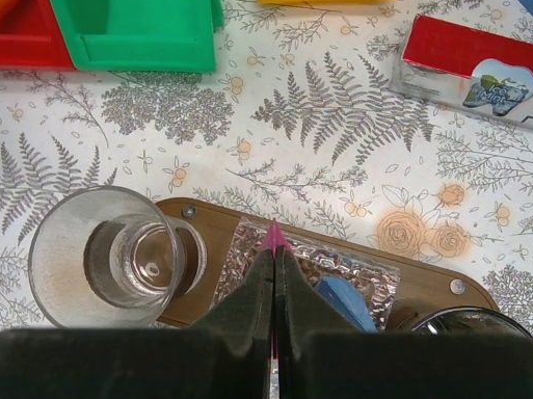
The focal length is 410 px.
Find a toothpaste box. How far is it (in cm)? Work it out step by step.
Pixel: (479, 73)
Opposite edges: (500, 118), (520, 42)
Size in pixels = √((520 − 500)² + (118 − 42)²) = 79 px
Actual size ≈ 5.9 cm
Distance = focal length × actual size ÷ size in pixels = 410 × 5.9 ÷ 79 = 30.6 cm
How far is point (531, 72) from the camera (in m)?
0.306
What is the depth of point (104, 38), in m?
0.326
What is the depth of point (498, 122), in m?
0.350
